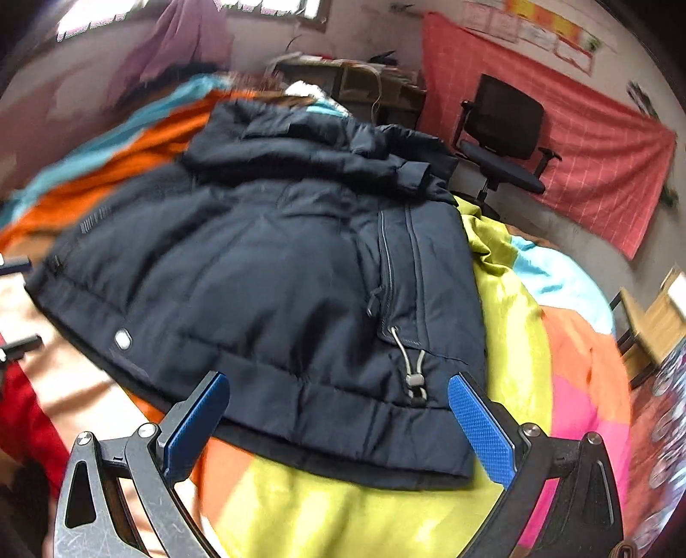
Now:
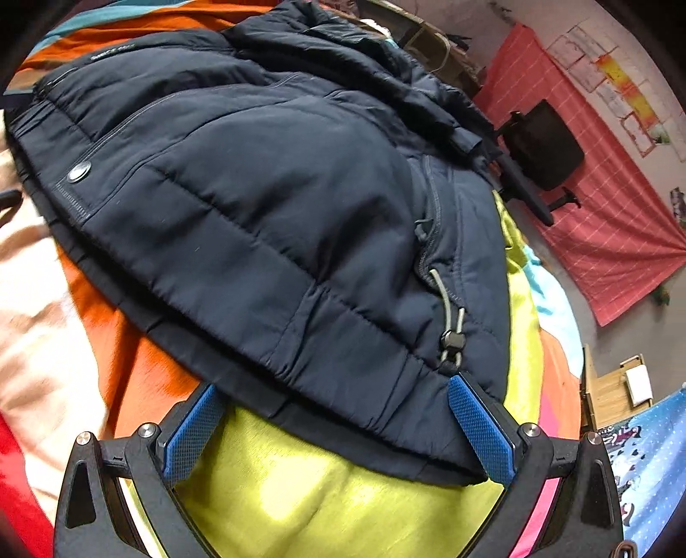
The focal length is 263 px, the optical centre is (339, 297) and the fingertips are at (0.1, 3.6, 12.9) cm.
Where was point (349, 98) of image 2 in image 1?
[298, 193]
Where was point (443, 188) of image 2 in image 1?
[397, 243]
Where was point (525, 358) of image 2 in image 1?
[525, 354]
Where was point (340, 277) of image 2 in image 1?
[313, 366]
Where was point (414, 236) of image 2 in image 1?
[364, 314]
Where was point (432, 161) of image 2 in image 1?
[387, 215]
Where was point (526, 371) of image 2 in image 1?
[527, 366]
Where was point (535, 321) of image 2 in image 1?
[533, 311]
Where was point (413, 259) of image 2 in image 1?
[372, 327]
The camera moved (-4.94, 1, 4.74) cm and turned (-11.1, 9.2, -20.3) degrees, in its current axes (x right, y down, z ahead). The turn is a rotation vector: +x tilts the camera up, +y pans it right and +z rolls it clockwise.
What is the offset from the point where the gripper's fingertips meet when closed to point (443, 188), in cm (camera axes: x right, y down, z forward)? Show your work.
Same point in image 1: (397, 243)
Lens distortion: too large to triangulate
Depth ≈ 19.6 cm
Right of the camera ≈ 8.7 cm
Down from the camera ≈ -9.1 cm
From the fingertips = (right, down, depth) − fingertips = (8.7, -9.1, 19.6) − (0.1, 3.6, 12.9) = (8.6, -12.7, 6.7) cm
Is that point where the fingertips would close? no
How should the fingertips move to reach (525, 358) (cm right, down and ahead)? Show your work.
Same point in image 1: (525, 354)
Lens distortion: too large to triangulate
Depth ≈ 18.0 cm
Right of the camera ≈ 16.0 cm
Down from the camera ≈ 5.3 cm
From the fingertips = (right, down, depth) − fingertips = (16.0, 5.3, 18.0) − (0.1, 3.6, 12.9) = (15.9, 1.7, 5.1) cm
Is that point where the fingertips would close? no
